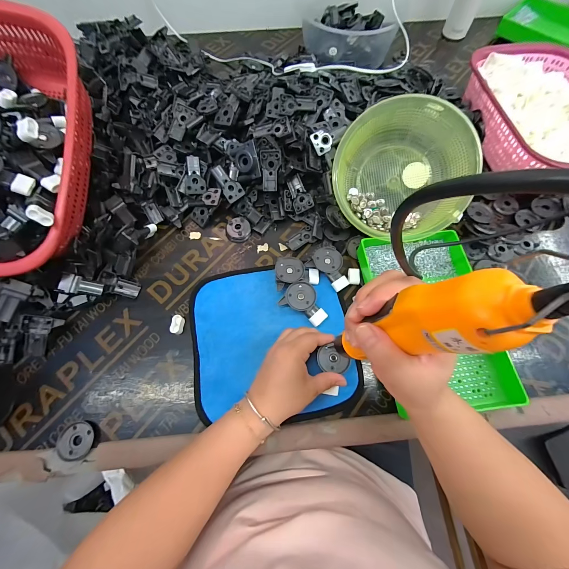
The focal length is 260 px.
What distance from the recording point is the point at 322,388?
1.011ft

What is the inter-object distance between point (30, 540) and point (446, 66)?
1.482m

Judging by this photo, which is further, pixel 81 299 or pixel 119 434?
pixel 81 299

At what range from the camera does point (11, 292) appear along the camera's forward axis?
0.341 metres

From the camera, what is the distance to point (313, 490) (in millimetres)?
297

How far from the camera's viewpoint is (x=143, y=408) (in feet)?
1.120

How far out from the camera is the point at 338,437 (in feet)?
1.054

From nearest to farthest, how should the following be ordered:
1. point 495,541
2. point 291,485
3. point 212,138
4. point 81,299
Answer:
1. point 495,541
2. point 291,485
3. point 81,299
4. point 212,138

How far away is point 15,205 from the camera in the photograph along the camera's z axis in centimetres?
32.7

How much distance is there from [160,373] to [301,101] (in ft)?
1.509

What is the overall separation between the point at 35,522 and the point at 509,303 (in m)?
1.087

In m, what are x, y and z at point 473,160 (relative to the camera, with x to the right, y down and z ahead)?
(0.256, -0.168, 0.354)

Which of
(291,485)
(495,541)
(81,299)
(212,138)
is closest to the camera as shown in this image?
(495,541)

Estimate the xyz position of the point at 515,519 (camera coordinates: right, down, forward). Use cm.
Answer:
(17.8, 18.1, 20.1)

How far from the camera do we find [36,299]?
14.36 inches

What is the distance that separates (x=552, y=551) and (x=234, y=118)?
58.9cm

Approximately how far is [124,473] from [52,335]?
22.6 centimetres

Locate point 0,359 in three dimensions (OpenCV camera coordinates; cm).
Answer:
(-39.7, 10.4, 36.5)

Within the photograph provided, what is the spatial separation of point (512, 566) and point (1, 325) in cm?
63.1

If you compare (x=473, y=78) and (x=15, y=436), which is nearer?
(x=15, y=436)

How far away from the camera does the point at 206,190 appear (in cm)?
43.3

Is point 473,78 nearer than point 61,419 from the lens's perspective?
No

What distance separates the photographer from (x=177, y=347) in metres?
0.369
